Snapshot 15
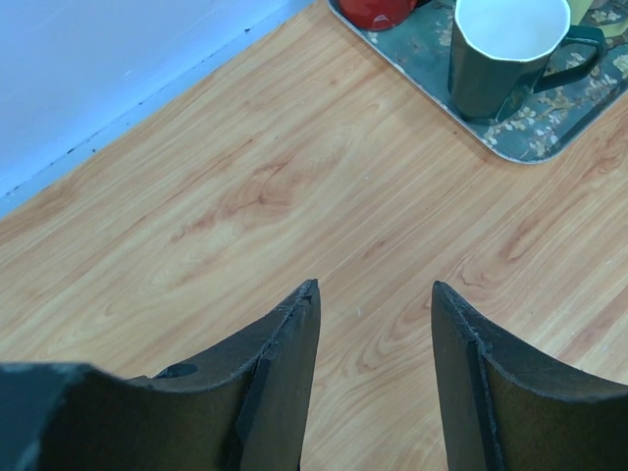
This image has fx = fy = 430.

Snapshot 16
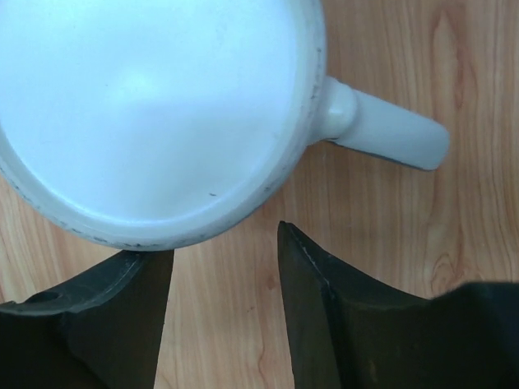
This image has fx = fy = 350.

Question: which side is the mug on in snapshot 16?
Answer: left

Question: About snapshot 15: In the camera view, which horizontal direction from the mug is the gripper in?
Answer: left

